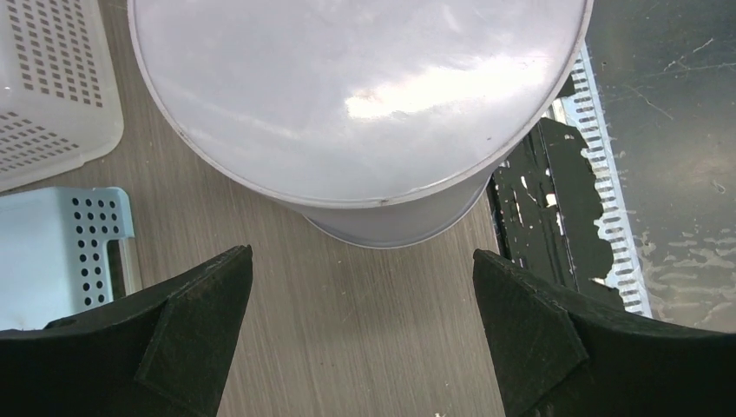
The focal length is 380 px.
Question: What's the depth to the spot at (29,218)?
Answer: About 14.2 in.

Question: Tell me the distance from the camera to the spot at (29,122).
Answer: I'd say 15.1 in.

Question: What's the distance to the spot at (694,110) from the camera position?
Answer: The spot at (694,110) sits about 15.3 in away.

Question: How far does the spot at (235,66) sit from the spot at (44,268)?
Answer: They're about 13.6 in apart.

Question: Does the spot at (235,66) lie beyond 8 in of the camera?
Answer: no

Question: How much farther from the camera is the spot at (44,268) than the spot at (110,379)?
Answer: Depth difference is 11.4 in.

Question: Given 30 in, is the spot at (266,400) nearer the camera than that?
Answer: yes

